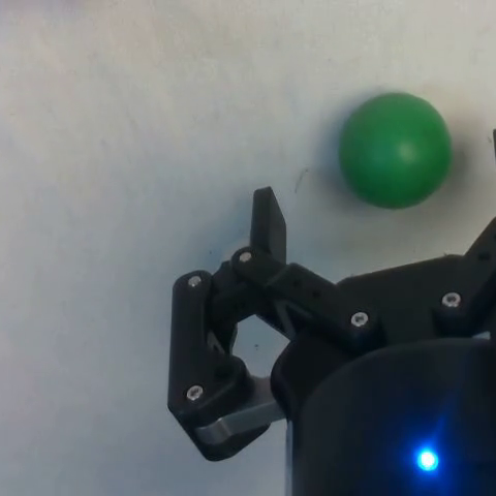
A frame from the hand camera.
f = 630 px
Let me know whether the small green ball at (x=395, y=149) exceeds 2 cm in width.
yes

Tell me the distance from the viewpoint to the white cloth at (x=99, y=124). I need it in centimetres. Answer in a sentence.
Its depth is about 25.8 cm.

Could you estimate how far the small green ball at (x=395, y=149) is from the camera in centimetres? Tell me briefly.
Depth: 22.8 cm.

